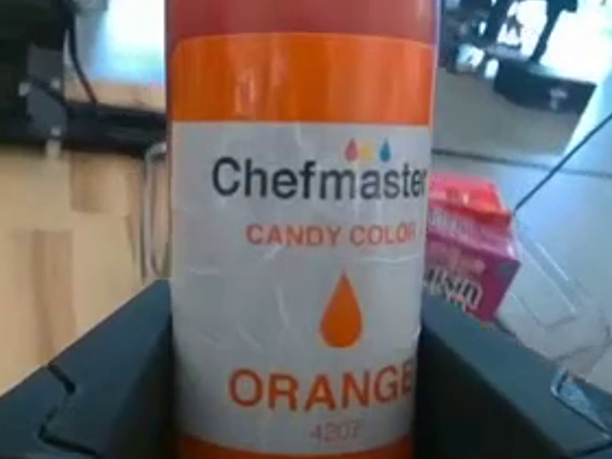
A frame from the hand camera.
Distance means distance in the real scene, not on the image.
The Euclidean distance from the point at (259, 248) to the point at (466, 289) measures 13.9 in.
In this image, the depth of the point at (27, 184) is roughly 21.4 in.
The distance between the lens and the point at (259, 248) is 3.2 in.
The range from the camera to the point at (466, 289) is 16.5 in.
In this photo, of the point at (610, 261) and the point at (377, 234), the one closer to the camera is the point at (377, 234).
From where the picture was taken, the point at (189, 322) is about 3.4 in away.
The point at (101, 405) lies at roughly 2.6 in from the camera.
